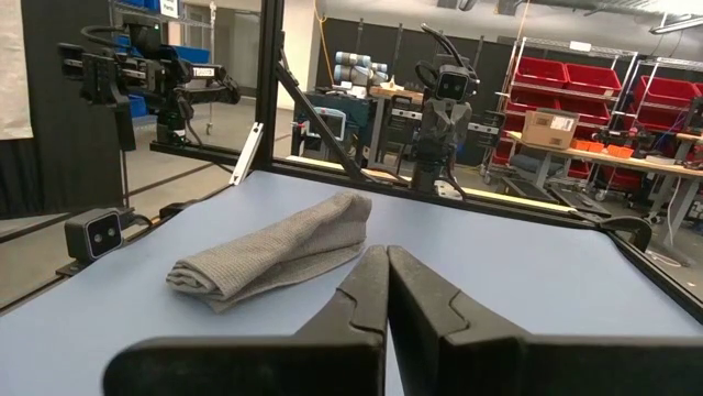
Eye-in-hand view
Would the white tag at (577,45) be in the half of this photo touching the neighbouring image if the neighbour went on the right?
Yes

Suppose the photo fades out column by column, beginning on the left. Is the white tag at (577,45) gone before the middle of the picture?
No

